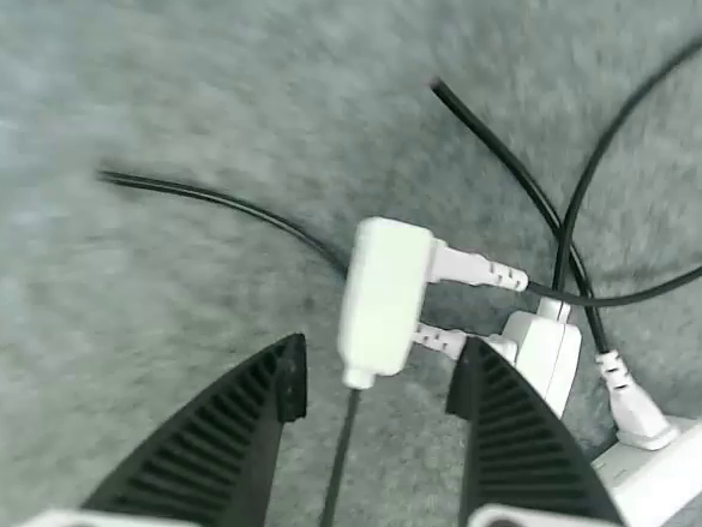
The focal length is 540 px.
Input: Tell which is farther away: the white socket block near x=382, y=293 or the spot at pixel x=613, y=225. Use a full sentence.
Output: Comparing the spot at pixel x=613, y=225 and the white socket block near x=382, y=293, the more distant object is the spot at pixel x=613, y=225.
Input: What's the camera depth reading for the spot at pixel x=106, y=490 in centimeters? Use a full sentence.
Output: The camera is separated from the spot at pixel x=106, y=490 by 8.1 cm.
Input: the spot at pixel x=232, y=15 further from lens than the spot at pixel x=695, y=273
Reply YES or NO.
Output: NO
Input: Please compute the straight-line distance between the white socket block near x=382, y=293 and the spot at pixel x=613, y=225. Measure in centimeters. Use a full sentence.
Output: A string stretched from the white socket block near x=382, y=293 to the spot at pixel x=613, y=225 would measure 10.8 cm.
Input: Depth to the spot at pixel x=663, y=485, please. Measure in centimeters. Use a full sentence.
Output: From the lens, the spot at pixel x=663, y=485 is about 19.6 cm away.
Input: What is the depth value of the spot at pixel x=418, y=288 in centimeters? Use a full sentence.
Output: The range from the camera to the spot at pixel x=418, y=288 is 17.1 cm.
